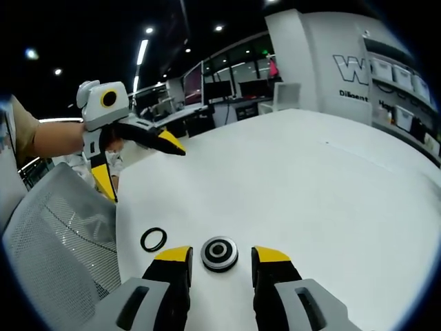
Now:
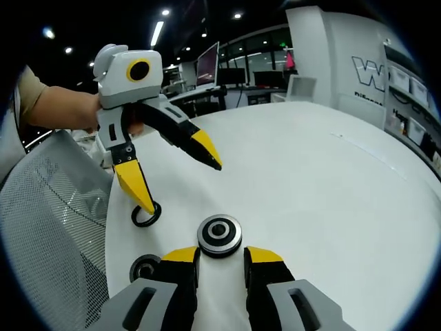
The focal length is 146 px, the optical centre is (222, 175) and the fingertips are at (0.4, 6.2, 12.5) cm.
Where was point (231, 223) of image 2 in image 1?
[228, 243]
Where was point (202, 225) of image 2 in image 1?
[204, 247]
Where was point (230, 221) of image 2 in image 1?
[227, 241]
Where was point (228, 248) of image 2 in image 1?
[227, 263]
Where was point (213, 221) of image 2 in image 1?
[213, 242]
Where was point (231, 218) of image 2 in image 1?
[227, 239]
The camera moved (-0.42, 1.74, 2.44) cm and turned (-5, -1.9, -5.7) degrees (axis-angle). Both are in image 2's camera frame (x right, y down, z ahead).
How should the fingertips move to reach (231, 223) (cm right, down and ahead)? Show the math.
Same point in image 1: (228, 243)
Lens distortion: small
Without the rotation = (228, 243) rotated by (5, 1.9, 5.7) degrees = (227, 229)
Shift in y = 229 - 223 = 6 px, too small to triangulate
Depth ≈ 13.2 cm
Right of the camera ≈ 0.9 cm
Down from the camera ≈ 4.6 cm
Offset = (right, down, depth) - fingertips = (0.9, 4.6, 13.2) - (0.4, 6.2, 12.5) = (0.5, -1.6, 0.7) cm
Is that point where the fingertips would close? maybe
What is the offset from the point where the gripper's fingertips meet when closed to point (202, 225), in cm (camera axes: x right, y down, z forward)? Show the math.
Same point in image 1: (204, 247)
Lens distortion: small
Without the rotation = (204, 247) rotated by (5, 1.9, 5.7) degrees = (203, 230)
Shift in y = 230 - 225 = 5 px, too small to triangulate
Depth ≈ 13.5 cm
Right of the camera ≈ -1.9 cm
Down from the camera ≈ 4.9 cm
Offset = (right, down, depth) - fingertips = (-1.9, 4.9, 13.5) - (0.4, 6.2, 12.5) = (-2.3, -1.3, 1.0) cm
Is that point where the fingertips would close? maybe
